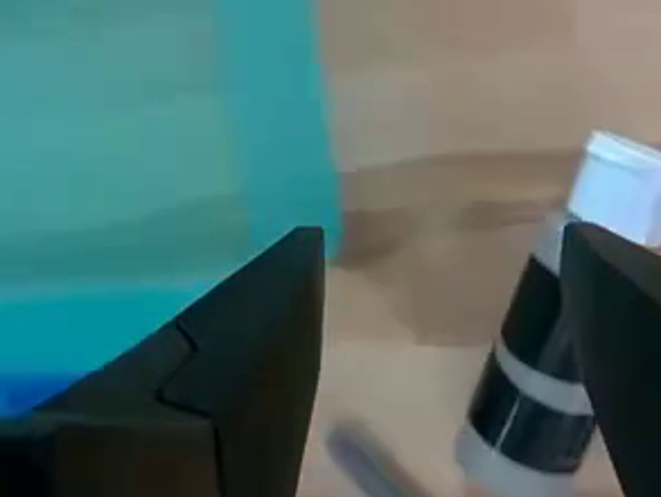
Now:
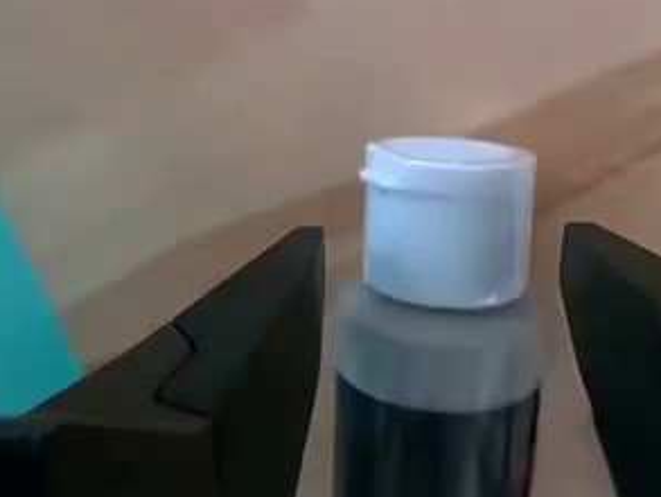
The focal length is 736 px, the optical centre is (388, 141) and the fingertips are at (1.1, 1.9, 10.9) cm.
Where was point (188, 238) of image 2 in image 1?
[446, 153]
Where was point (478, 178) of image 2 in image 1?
out of view
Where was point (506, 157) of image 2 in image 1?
out of view
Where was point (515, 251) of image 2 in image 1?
out of view
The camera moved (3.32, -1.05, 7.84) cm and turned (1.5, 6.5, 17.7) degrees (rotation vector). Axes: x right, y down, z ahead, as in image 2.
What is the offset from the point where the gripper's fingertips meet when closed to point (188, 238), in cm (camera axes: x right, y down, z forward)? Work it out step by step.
In image 1: (446, 153)
Lens distortion: small
With the camera's turn undone = (446, 153) rotated by (-1.5, -6.5, -17.7) degrees = (368, 167)
Disparity in x = 368 - 188 = 180 px
Pixels from centre = 368 - 388 = -20 px
Depth = (focal length × move right - pixels from centre × move ahead) / disparity = (736 × 3.32 - (-20) × 7.84) / 180 = (2443.52 - (-156.8)) / 180 = 2600.32 / 180 = 14.4 cm
Right of the camera = (x - centre x) × depth / focal length = (188 - 388) × 14.4 / 736 = -3.9 cm
Down from the camera = (y - centre y) × depth / focal length = (238 - 141) × 14.4 / 736 = 1.9 cm
Offset = (right, down, depth) - fingertips = (-3.9, 1.9, 14.4) - (1.1, 1.9, 10.9) = (-5.0, 0.0, 3.5) cm
Between the fingers? no
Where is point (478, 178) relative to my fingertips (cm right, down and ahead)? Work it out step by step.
In image 1: out of view, so can't triangulate
Depth by eye ≈ 10.4 cm
Right of the camera = (x - centre x) × depth / focal length = (478 - 388) × 10.4 / 736 = 1.3 cm
Down from the camera = (y - centre y) × depth / focal length = (178 - 141) × 10.4 / 736 = 0.5 cm
Offset = (right, down, depth) - fingertips = (1.3, 0.5, 10.4) - (1.1, 1.9, 10.9) = (0.2, -1.4, -0.5) cm
Between the fingers? maybe
